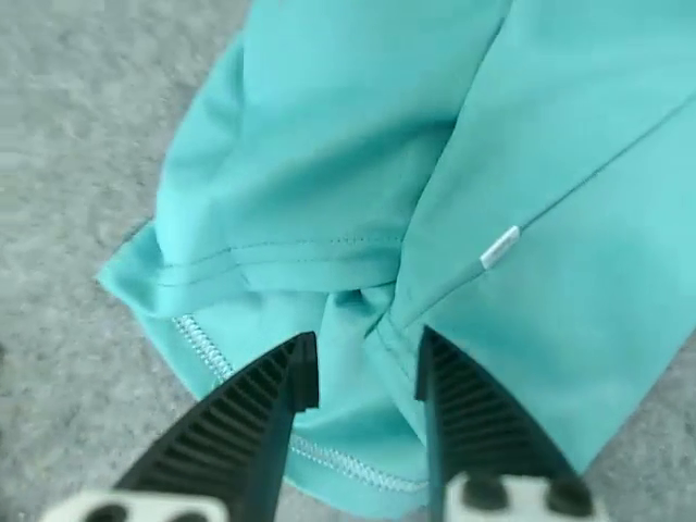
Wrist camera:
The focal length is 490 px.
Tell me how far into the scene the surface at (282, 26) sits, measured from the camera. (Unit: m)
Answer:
approximately 0.162 meters
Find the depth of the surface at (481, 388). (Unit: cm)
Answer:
approximately 10.6 centimeters
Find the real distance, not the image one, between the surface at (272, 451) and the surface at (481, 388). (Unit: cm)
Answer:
approximately 4.6 centimeters
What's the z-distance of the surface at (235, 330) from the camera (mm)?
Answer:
approximately 185 millimeters
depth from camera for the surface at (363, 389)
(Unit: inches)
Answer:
approximately 6.7 inches
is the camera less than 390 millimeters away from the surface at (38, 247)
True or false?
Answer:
true
